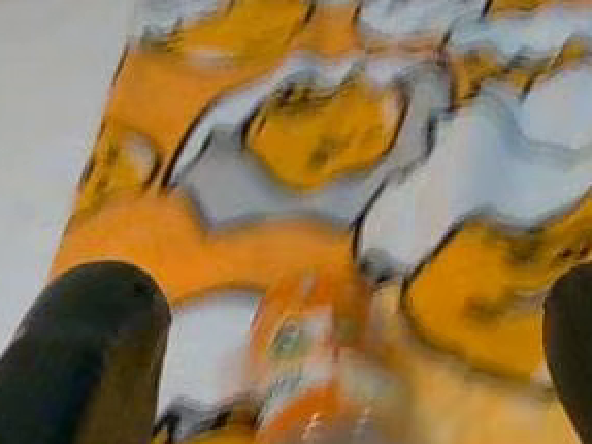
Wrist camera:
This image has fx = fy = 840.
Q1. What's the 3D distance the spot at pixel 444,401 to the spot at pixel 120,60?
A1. roughly 0.457 m

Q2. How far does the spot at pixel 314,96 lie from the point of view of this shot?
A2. roughly 0.562 m

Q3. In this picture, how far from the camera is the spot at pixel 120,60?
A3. roughly 0.677 m

